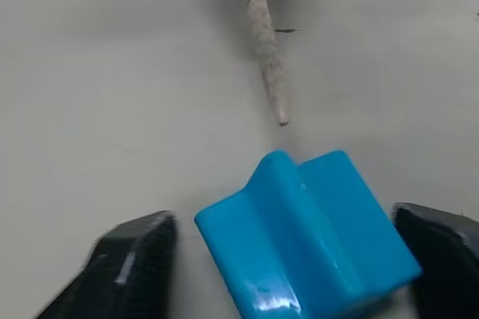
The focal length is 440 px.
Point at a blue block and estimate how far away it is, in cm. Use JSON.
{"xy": [307, 249], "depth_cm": 7.7}
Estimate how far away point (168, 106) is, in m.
0.120
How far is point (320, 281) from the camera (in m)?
0.075
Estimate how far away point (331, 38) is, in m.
0.129
